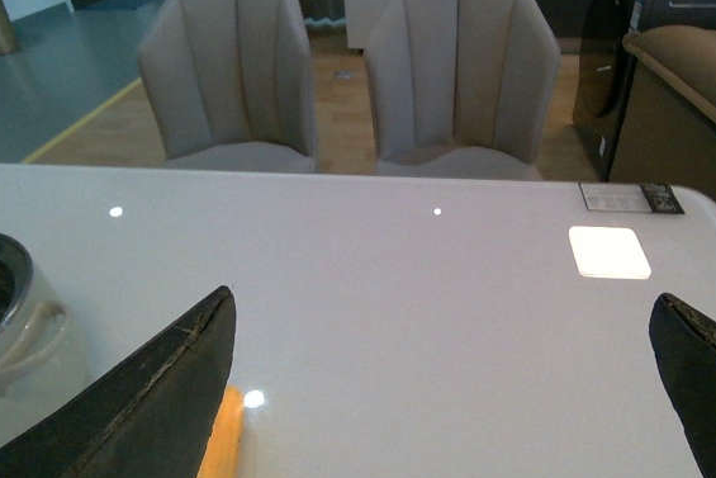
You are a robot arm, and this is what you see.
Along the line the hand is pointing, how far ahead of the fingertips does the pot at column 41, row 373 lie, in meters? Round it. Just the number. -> 0.18
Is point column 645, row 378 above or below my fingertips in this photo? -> below
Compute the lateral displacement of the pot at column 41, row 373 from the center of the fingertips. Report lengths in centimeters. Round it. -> 28 left
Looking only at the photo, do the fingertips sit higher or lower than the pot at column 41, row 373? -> higher
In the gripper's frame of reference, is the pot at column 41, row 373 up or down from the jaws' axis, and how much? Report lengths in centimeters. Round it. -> 24 down
